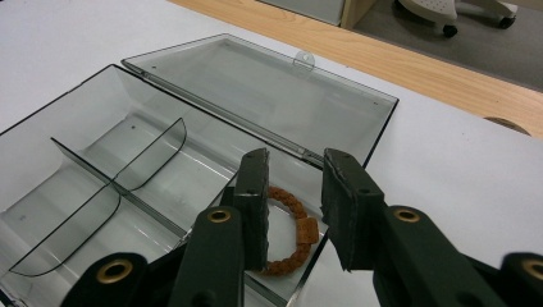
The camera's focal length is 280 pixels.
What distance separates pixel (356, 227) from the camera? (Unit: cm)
Somewhere near 7.5 cm.
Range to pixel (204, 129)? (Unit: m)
The camera is 0.182 m from pixel (204, 129).
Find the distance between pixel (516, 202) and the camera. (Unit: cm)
Looks like 17.9 cm.
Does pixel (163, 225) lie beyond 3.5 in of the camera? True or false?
true
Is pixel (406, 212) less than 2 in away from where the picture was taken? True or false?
false
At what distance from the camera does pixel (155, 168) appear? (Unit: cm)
Its depth is about 18.7 cm.
